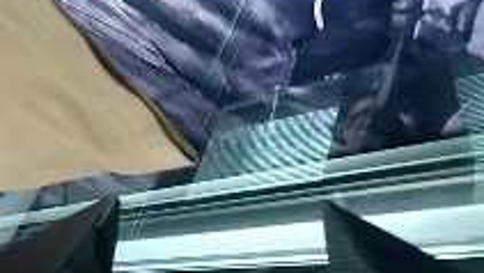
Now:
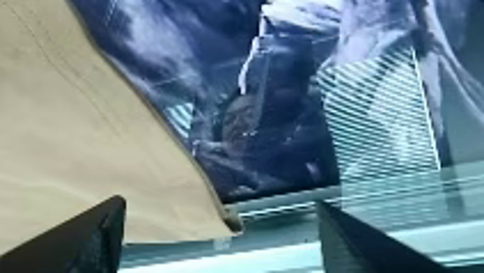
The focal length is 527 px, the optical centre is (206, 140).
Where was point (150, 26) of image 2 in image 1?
out of view
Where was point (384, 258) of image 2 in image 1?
on the gripper
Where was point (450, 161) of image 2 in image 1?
out of view
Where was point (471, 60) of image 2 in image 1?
out of view
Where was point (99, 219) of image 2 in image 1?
on the gripper
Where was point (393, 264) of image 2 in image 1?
on the gripper
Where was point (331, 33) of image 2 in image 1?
out of view
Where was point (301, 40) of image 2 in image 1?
out of view
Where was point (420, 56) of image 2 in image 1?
out of view
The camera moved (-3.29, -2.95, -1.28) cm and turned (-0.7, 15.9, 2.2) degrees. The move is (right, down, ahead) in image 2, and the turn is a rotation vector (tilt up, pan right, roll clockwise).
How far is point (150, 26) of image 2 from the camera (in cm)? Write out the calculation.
Match in image 1: out of view, so can't triangulate
Estimated depth: about 21.4 cm
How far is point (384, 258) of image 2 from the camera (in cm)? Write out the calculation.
Match in image 1: it moves with the camera, so can't triangulate
Estimated depth: about 12.1 cm
